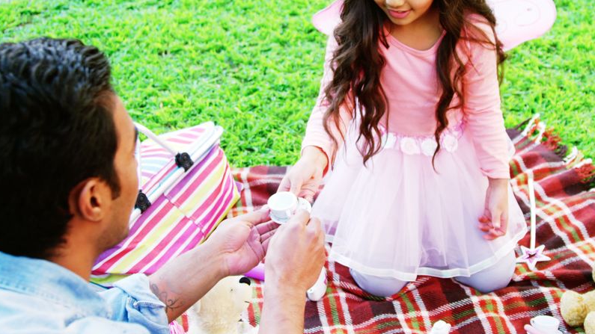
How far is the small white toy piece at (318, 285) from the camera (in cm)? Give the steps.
Edge pixels: (326, 269), (307, 298)
Physical size ≈ 13.4 cm
Apparent size = sqrt((326 - 307)^2 + (298 - 269)^2) = 35 px
Focal length ≈ 670 px
Depth = focal length * physical size / apparent size = 670 * 13.4 / 35 = 256.5 cm
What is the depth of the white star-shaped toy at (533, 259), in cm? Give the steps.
Edge pixels: (516, 257), (550, 258)
Physical size ≈ 13.4 cm
Apparent size = sqrt((550 - 516)^2 + (258 - 257)^2) = 34 px
Depth = focal length * physical size / apparent size = 670 * 13.4 / 34 = 264.1 cm
